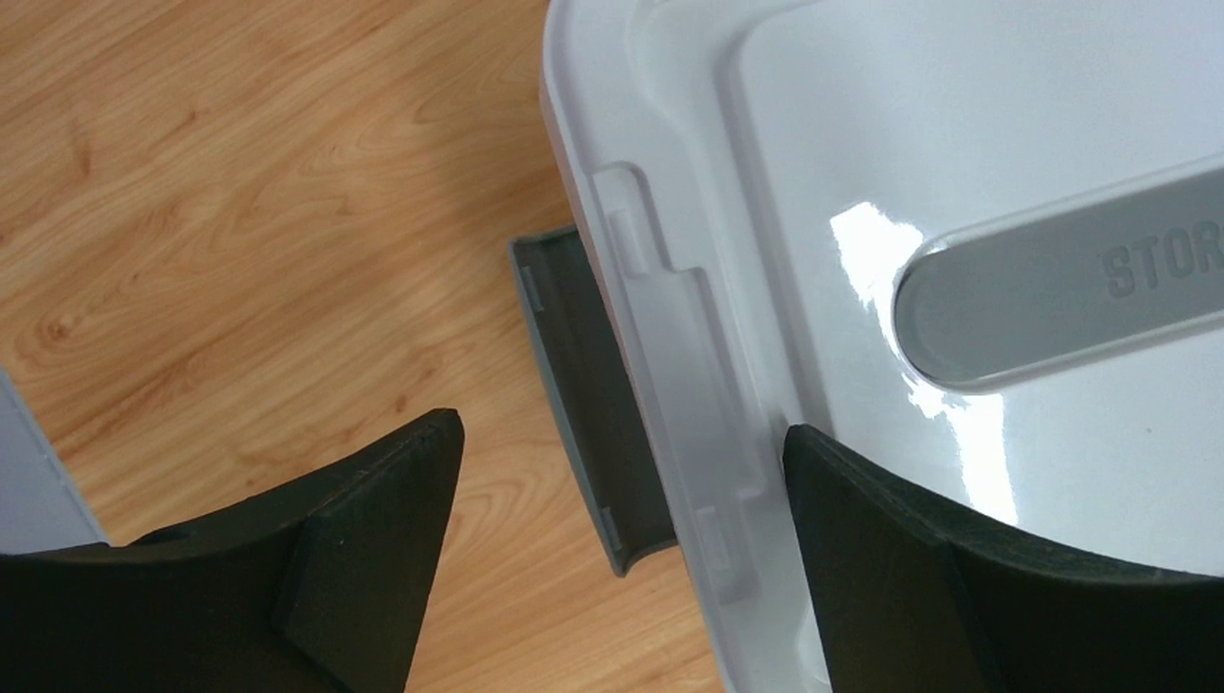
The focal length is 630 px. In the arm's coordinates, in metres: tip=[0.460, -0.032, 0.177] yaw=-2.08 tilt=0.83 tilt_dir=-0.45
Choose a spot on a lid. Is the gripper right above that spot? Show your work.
Lid: pixel (894, 184)
Spot straight below the gripper: (643, 376)
Offset right in the picture ~ 0.062 m
Offset up in the picture ~ 0.059 m
Picture right, in the arm's axes = (cos(yaw), sin(yaw)) = (cos(-2.08), sin(-2.08)) = (-0.487, -0.873)
Picture up, in the arm's axes = (-sin(yaw), cos(yaw)) = (0.873, -0.487)
Move = offset right * picture right + offset up * picture up = 0.062 * (-0.487, -0.873) + 0.059 * (0.873, -0.487) = (0.021, -0.083) m
New position = tip + move = (0.460, -0.032) + (0.021, -0.083) = (0.481, -0.115) m
Distance to move = sqrt(0.021**2 + (-0.083)**2) = 0.086 m
Lined up (within 0.02 m)? 0.086 >= 0.02, so no
